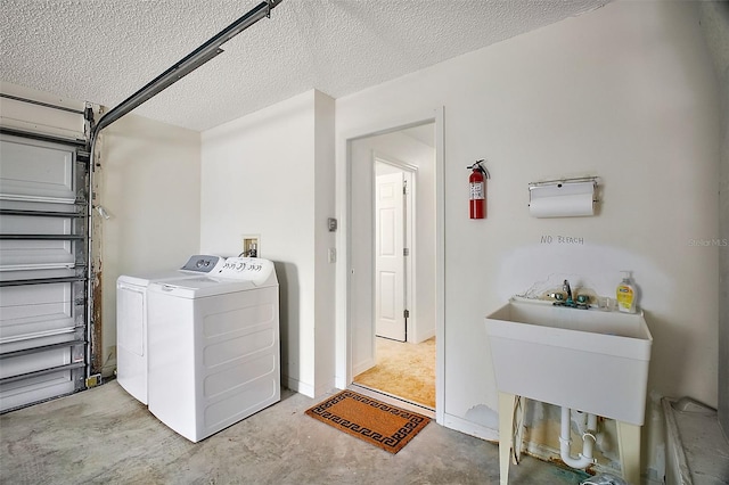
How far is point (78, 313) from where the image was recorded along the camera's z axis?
2.72 meters

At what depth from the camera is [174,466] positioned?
1.80 meters

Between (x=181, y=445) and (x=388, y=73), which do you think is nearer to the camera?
(x=181, y=445)

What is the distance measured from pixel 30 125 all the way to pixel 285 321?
8.12 feet

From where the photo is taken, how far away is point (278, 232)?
2.83m

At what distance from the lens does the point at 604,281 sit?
1.66 metres

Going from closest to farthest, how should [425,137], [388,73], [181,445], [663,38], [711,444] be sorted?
[711,444] → [663,38] → [181,445] → [388,73] → [425,137]

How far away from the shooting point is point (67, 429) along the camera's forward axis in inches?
84.7

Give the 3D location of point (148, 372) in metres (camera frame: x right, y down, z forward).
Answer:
(-1.52, 0.92, 2.32)

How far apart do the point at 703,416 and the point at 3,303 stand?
421cm

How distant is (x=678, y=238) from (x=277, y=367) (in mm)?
2515

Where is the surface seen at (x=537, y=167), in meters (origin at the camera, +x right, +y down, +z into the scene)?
(0.97, -0.42, 1.84)

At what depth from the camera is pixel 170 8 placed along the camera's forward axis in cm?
167

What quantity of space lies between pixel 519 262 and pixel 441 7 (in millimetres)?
1414

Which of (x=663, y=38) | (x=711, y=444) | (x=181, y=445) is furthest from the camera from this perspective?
(x=181, y=445)

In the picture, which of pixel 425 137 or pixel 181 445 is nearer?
pixel 181 445

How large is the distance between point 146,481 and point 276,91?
8.64 feet

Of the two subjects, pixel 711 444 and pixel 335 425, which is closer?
pixel 711 444

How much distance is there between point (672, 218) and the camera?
4.99 ft

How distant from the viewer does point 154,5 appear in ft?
5.40

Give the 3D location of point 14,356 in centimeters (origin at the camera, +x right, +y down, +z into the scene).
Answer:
(-259, 85, 244)

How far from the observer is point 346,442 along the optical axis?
2.00 meters

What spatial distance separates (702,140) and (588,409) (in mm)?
1279
